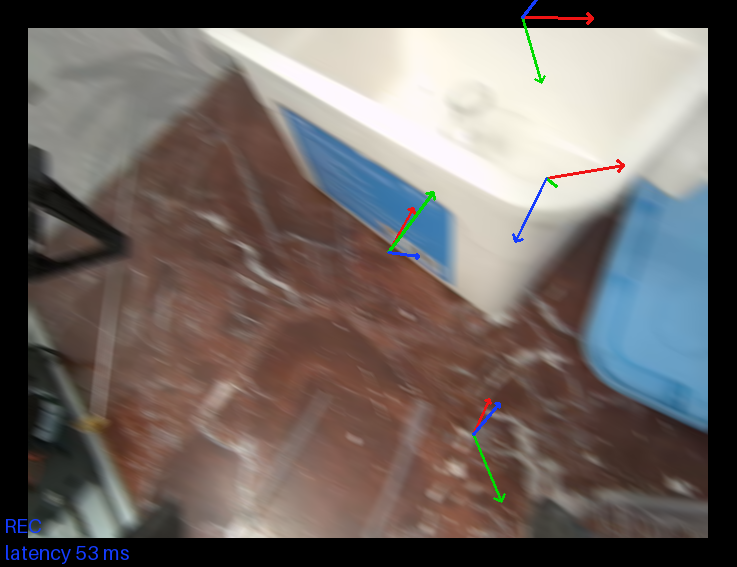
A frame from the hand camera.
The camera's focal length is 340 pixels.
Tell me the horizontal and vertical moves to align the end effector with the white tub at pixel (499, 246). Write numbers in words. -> Nine centimetres right, then three centimetres up.
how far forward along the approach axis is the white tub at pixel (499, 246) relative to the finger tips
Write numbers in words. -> Thirteen centimetres.
